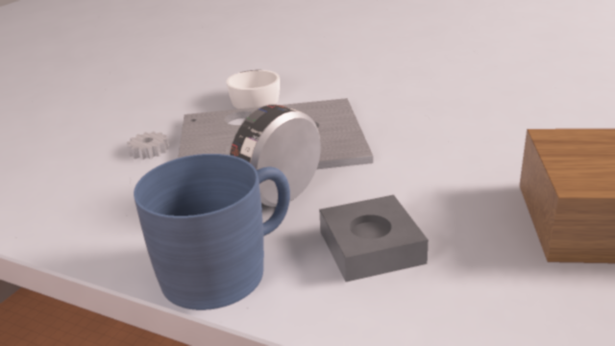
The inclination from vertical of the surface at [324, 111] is 90 degrees.
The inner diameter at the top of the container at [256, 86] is 2.3 inches.
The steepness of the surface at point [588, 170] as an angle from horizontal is 0 degrees.
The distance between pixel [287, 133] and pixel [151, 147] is 7.4 inches.
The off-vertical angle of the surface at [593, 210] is 0 degrees.
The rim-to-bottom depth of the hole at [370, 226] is 0.3 inches.
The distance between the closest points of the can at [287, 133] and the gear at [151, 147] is 5.4 inches.
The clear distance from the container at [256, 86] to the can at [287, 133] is 6.3 inches.
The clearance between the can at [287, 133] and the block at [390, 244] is 1.9 inches.
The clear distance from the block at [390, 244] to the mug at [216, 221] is 1.0 inches.
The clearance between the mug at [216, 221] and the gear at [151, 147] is 6.7 inches.
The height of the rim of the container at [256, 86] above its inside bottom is 0.9 inches.
